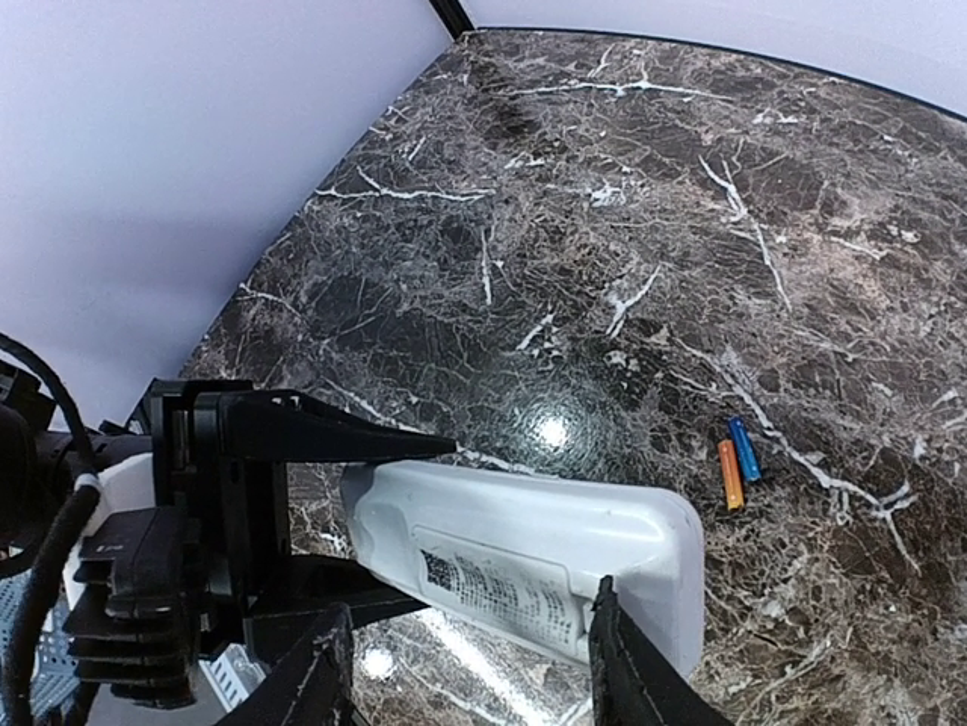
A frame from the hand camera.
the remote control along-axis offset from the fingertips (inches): 0.9
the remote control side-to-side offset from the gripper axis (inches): right by 0.5
